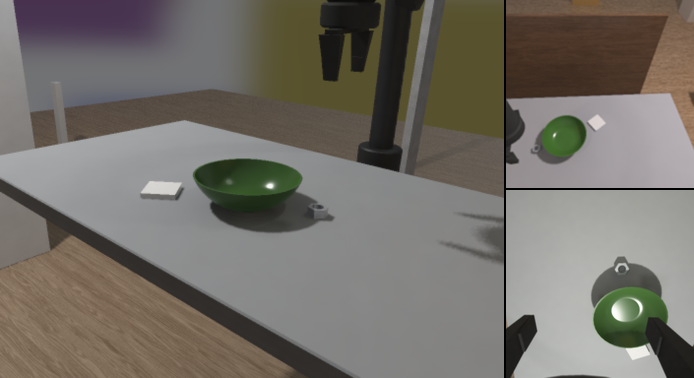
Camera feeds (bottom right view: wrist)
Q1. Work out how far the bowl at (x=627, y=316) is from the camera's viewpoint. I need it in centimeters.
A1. 32.4

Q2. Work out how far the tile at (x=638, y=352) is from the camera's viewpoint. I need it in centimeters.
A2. 36.3

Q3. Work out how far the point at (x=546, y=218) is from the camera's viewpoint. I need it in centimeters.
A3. 24.6

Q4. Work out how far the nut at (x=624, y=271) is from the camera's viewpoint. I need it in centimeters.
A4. 27.7

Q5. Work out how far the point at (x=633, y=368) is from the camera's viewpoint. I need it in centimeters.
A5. 40.0

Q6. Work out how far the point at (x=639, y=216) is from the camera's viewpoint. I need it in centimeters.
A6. 24.5

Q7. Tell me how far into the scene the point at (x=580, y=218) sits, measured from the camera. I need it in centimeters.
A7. 24.6

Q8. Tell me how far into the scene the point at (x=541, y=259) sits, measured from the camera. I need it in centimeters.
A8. 27.6

